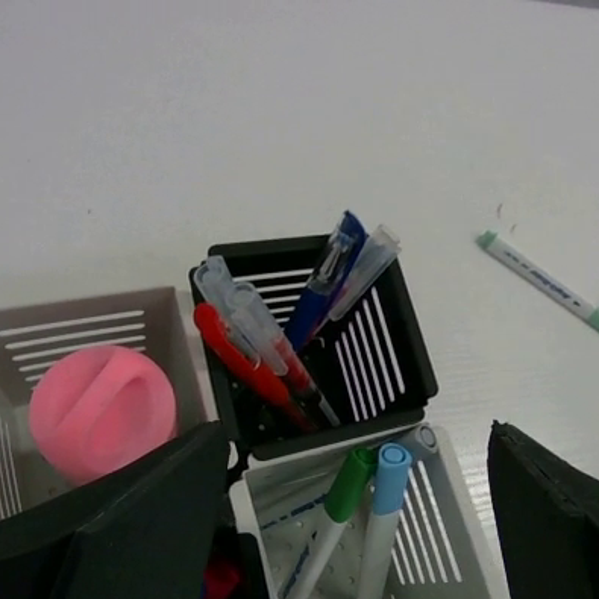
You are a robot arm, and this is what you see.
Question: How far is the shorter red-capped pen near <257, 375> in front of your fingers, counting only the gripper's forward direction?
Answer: Roughly 2 inches

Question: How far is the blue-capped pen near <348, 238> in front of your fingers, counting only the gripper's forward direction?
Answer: Roughly 4 inches

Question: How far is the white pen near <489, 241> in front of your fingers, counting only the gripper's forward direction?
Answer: Roughly 9 inches

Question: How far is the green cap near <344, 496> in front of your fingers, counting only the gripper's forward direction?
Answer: Roughly 1 inch

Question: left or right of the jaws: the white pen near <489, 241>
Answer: Right

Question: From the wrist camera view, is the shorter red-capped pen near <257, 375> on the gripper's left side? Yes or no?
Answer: Yes

